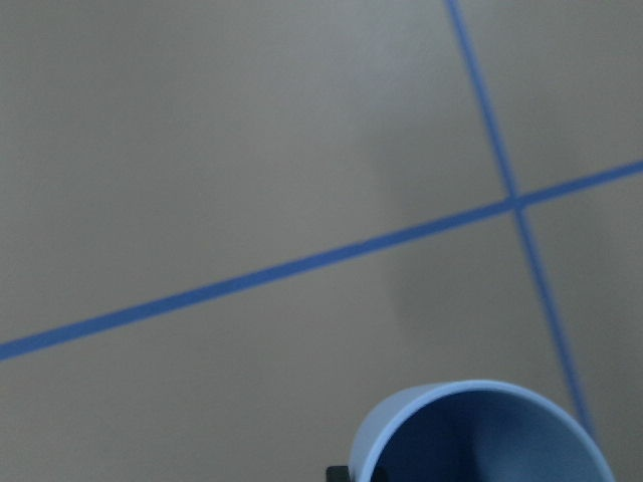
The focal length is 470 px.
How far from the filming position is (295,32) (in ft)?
1.306

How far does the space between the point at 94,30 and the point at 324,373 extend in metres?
0.318

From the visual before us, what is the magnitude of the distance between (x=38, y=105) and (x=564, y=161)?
1.402ft

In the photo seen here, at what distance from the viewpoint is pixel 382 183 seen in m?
0.393

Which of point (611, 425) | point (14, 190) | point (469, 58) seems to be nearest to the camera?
point (14, 190)

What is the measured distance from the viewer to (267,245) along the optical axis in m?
0.361

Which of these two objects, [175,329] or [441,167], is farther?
[441,167]

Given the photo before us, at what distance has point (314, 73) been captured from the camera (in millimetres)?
396

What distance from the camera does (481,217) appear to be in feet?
1.266

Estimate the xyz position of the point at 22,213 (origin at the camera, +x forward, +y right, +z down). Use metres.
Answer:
(0.327, -0.210, -0.021)

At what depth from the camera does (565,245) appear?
1.281 ft

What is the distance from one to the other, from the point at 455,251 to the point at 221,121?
0.708ft

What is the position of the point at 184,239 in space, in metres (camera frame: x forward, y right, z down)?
(0.348, -0.102, -0.003)

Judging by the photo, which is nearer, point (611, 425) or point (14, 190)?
point (14, 190)

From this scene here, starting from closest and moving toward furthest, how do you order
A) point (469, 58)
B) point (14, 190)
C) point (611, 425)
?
point (14, 190) → point (611, 425) → point (469, 58)

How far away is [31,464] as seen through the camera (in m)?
0.303

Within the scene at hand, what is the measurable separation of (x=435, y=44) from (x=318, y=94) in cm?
12.4

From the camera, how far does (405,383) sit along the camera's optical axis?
358 millimetres

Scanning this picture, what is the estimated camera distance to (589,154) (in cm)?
41.5

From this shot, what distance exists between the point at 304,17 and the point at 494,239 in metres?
0.249

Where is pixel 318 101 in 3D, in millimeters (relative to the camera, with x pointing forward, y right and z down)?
(392, -3, -119)

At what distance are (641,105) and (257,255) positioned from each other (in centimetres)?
37.9

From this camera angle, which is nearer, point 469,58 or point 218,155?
point 218,155
